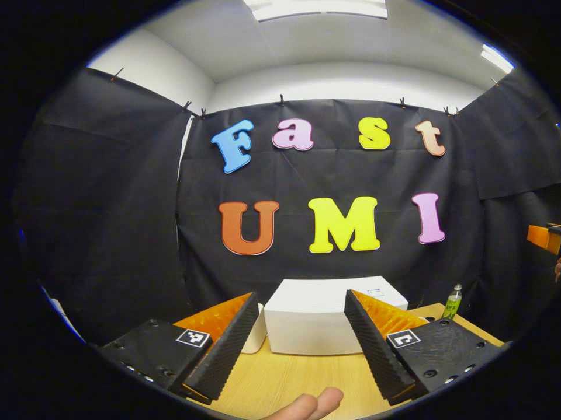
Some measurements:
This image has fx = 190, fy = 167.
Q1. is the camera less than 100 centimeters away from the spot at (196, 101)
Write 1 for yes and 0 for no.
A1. 0

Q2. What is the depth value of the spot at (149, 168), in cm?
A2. 74.2 centimeters.

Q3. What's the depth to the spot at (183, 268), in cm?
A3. 84.0 centimeters.

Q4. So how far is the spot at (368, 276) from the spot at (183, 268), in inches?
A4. 35.8 inches.

